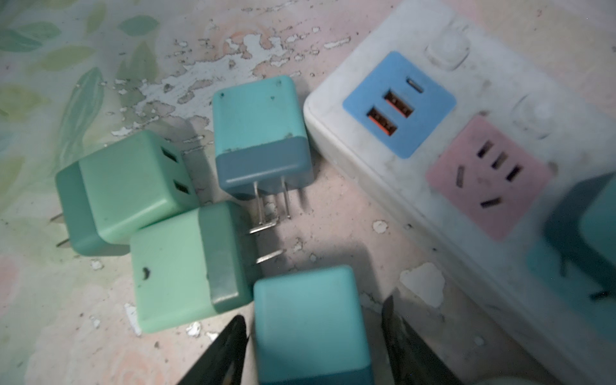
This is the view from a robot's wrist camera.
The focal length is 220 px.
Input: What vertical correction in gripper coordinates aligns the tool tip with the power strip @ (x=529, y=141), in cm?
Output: 7.0 cm up
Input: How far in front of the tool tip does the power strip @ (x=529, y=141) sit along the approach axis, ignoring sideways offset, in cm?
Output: 2.1 cm
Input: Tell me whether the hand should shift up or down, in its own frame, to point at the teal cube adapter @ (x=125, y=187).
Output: up
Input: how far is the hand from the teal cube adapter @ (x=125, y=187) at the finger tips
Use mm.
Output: 98 mm
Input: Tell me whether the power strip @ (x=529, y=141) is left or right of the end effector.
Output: right
